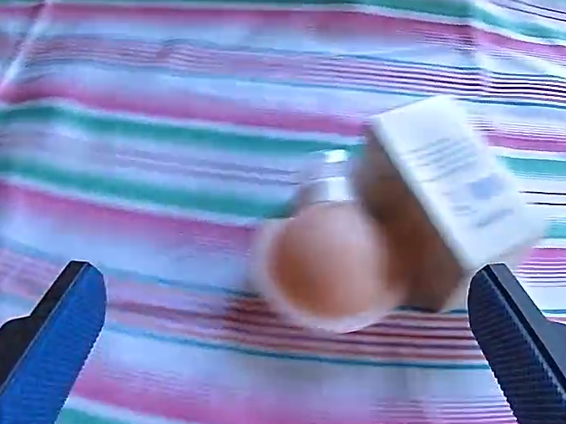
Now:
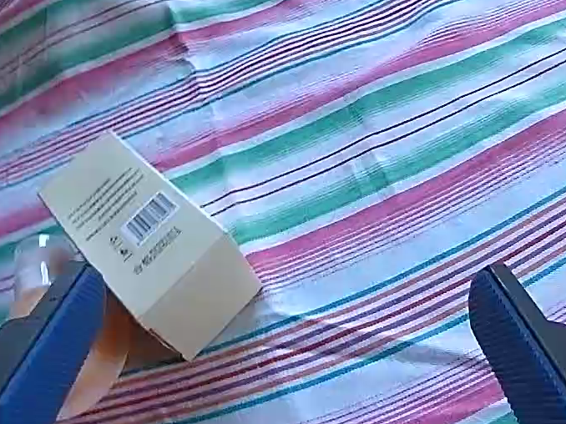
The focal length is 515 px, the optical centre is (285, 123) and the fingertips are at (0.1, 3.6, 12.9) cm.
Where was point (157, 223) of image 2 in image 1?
[493, 196]
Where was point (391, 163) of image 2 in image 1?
out of view
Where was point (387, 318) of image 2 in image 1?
out of view
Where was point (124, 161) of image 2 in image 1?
[460, 130]
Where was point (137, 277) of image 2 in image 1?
[474, 232]
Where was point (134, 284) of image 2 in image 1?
[471, 237]
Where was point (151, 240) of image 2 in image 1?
[489, 208]
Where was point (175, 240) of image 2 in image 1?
[508, 217]
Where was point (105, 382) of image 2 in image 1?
[383, 310]
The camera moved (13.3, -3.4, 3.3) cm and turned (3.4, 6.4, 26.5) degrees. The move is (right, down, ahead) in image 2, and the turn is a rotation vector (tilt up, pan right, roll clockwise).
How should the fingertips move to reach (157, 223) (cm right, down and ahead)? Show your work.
In image 1: (493, 196)
Lens distortion: too large to triangulate
Estimated depth ≈ 20.1 cm
Right of the camera ≈ -5.2 cm
Down from the camera ≈ 4.0 cm
From the fingertips = (right, down, depth) - fingertips = (-5.2, 4.0, 20.1) - (0.1, 3.6, 12.9) = (-5.3, 0.4, 7.2) cm
Between the fingers? no
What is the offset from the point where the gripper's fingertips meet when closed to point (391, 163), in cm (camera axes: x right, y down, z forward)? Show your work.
In image 1: out of view, so can't triangulate
Estimated depth ≈ 25.5 cm
Right of the camera ≈ 5.4 cm
Down from the camera ≈ 2.0 cm
From the fingertips = (right, down, depth) - fingertips = (5.4, 2.0, 25.5) - (0.1, 3.6, 12.9) = (5.3, -1.6, 12.6) cm
Between the fingers? no
